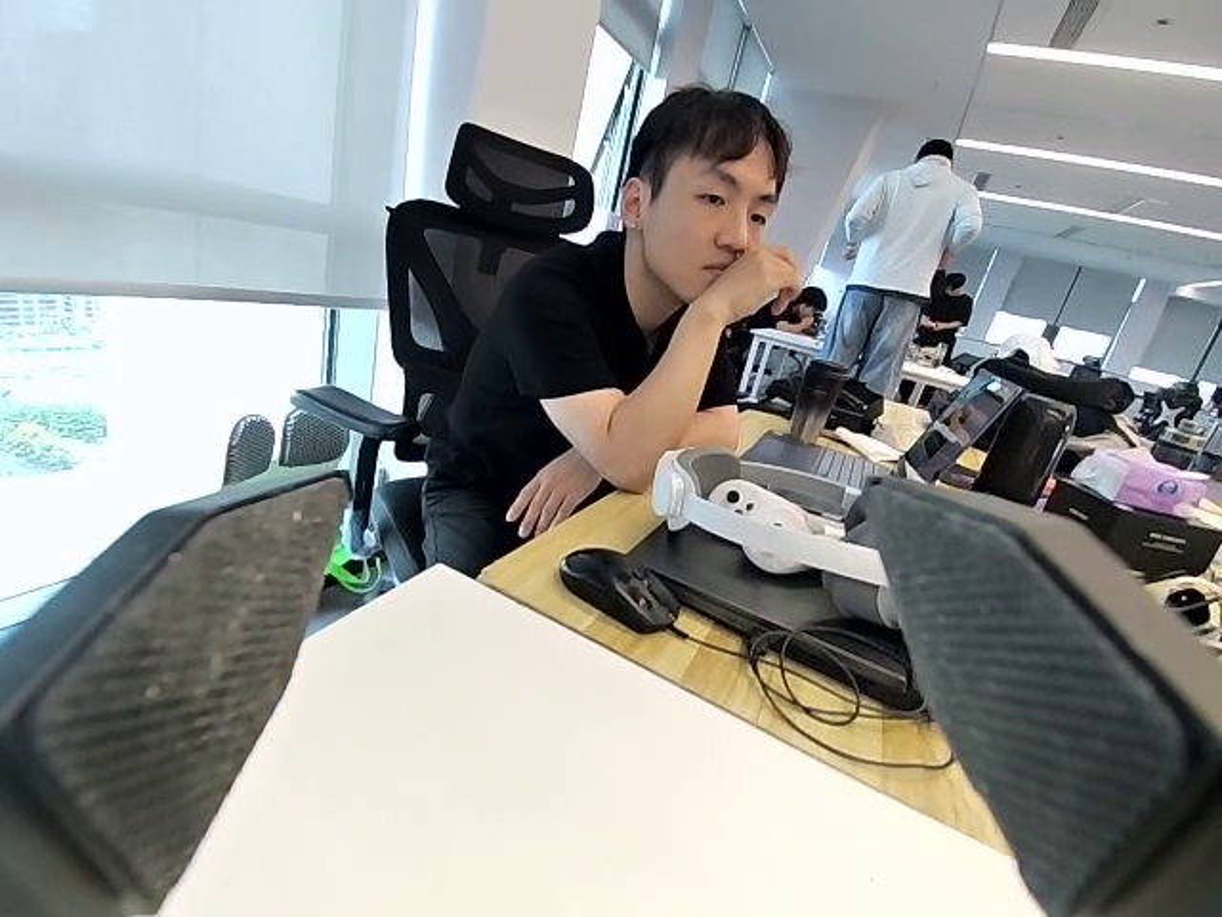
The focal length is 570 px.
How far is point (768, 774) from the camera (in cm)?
33.7
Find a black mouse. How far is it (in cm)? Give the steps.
Pixel: (596, 574)
Edge pixels: (568, 556), (674, 620)
Span in the image = sqrt((674 - 568)^2 + (620 - 556)^2) = 124 px
Actual span ≈ 10.4 cm
Depth = focal length * actual span / span in the image = 570 * 10.4 / 124 = 47.8 cm
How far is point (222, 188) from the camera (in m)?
1.114
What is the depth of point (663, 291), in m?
0.776
